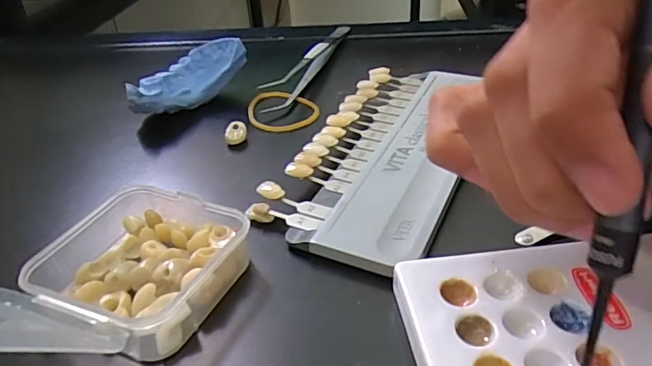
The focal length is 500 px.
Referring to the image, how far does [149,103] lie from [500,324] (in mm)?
201

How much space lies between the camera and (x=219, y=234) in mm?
169

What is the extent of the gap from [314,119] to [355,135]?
3.8 cm

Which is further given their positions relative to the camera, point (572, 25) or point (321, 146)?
point (321, 146)

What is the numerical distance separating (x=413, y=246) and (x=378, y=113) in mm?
96

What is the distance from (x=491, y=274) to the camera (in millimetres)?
151

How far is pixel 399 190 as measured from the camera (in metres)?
0.196

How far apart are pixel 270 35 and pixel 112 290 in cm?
26.1

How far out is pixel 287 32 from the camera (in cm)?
38.6

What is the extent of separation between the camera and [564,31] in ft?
0.312

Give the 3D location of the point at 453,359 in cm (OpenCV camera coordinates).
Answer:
(3.2, 4.5, 12.7)

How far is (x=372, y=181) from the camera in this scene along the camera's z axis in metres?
0.203

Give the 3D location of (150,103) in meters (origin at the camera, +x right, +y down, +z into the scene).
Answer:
(-0.091, -0.041, 0.258)

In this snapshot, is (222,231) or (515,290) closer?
(515,290)

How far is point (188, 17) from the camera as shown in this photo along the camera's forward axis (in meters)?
0.465

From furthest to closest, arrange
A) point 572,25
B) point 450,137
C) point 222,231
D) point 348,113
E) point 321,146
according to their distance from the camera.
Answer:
1. point 348,113
2. point 321,146
3. point 222,231
4. point 450,137
5. point 572,25

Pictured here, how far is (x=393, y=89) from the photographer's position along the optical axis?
269 millimetres

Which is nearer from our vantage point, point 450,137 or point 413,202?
point 450,137

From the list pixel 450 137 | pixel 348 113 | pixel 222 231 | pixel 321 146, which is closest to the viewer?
pixel 450 137

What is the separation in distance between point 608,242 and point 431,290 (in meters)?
0.055

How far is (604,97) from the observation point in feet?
0.303

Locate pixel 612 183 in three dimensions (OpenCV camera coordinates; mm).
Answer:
(55, 0, 97)

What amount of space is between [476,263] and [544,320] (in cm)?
2.6
